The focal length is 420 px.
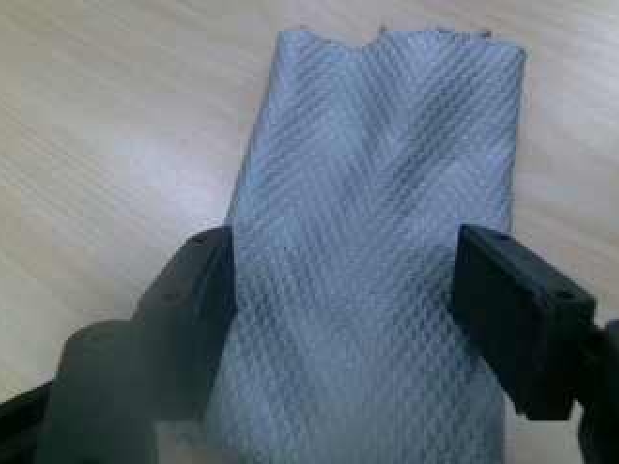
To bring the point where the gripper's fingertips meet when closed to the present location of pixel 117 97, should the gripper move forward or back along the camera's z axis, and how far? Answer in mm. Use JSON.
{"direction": "forward", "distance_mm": 25}

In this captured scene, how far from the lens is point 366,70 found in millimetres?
129

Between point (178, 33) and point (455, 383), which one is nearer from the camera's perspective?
point (455, 383)

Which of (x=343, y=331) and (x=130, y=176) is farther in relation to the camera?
(x=130, y=176)

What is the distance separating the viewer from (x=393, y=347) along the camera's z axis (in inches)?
3.83

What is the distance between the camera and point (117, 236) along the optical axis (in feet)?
0.39

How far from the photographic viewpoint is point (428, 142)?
118mm

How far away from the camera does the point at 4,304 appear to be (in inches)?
4.32

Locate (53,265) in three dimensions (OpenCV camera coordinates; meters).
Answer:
(-0.070, 0.009, 0.114)

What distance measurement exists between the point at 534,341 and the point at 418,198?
0.05 m

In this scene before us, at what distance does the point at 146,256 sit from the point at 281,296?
0.04 metres

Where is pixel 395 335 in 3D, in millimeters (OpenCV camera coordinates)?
(20, 24, 98)

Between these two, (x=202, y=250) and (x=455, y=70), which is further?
(x=455, y=70)

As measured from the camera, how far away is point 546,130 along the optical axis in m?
0.14

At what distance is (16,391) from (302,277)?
7.5 cm

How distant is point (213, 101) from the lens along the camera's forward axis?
13.7cm

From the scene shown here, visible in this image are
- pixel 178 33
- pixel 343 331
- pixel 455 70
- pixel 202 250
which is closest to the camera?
pixel 202 250

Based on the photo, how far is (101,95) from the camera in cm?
13.7

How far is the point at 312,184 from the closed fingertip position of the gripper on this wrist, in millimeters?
21

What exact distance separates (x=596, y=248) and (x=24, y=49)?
195 millimetres

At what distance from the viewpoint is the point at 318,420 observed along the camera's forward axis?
9.0 cm

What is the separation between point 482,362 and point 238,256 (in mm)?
63

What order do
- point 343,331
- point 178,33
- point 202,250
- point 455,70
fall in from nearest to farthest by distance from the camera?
point 202,250 < point 343,331 < point 455,70 < point 178,33

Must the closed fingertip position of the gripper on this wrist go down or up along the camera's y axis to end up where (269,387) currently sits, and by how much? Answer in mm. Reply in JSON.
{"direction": "down", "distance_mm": 29}

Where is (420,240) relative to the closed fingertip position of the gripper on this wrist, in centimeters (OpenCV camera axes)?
(2.0, -0.4, -0.5)

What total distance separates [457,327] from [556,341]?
0.109 ft

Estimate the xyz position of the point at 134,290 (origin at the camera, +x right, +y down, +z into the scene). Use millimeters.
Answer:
(-47, 16, 112)
